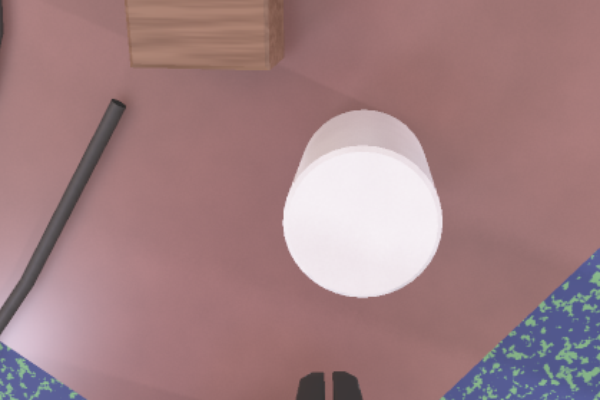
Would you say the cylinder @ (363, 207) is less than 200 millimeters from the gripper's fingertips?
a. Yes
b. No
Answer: a
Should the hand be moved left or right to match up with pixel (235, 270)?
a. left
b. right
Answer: a
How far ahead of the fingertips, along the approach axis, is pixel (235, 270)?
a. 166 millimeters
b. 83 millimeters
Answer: a
